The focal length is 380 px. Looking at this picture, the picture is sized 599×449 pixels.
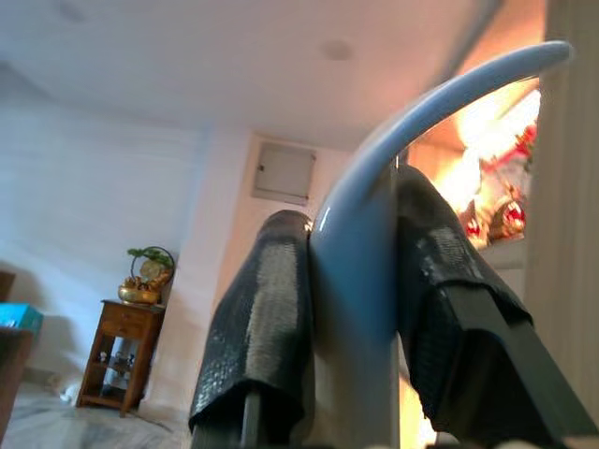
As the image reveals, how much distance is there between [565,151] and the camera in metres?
0.930

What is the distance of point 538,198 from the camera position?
0.937m

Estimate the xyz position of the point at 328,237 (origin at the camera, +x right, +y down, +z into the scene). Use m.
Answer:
(0.006, 0.004, 0.073)

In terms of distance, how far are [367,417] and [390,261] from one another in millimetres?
36

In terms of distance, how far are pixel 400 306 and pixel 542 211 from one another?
1023 millimetres

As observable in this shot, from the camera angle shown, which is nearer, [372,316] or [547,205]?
[372,316]

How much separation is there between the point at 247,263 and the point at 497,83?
5.6 centimetres

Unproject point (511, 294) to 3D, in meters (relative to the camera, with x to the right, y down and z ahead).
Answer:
(0.038, 0.014, 0.067)

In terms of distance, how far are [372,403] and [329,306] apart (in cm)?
2.5

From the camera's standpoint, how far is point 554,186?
92.2cm

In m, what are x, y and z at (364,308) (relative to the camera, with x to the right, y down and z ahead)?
(0.013, 0.018, 0.076)

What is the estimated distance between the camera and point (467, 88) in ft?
0.217

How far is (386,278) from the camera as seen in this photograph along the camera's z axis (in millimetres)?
75

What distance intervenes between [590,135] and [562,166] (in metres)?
0.090

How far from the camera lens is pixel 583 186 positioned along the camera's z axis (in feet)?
2.988

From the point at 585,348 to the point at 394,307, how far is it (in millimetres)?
1028

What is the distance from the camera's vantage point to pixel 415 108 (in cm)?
6.9

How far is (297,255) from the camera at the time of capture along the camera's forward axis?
7.1 centimetres

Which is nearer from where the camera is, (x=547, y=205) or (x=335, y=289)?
(x=335, y=289)

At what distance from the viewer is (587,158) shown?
0.909 metres

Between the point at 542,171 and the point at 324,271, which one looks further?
the point at 542,171
